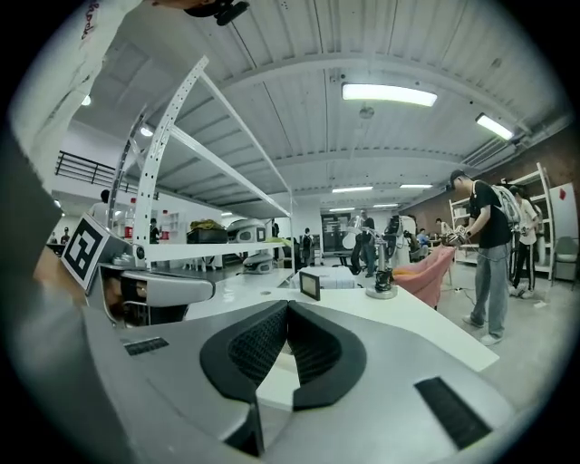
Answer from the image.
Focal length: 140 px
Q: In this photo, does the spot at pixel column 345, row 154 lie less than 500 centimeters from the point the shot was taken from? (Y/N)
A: Y
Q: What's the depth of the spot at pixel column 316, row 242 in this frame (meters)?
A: That's 4.666 meters.
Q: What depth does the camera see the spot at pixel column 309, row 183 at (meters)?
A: It's 4.248 meters away.
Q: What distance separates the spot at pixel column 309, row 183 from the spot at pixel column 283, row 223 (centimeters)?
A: approx 162.2 centimeters
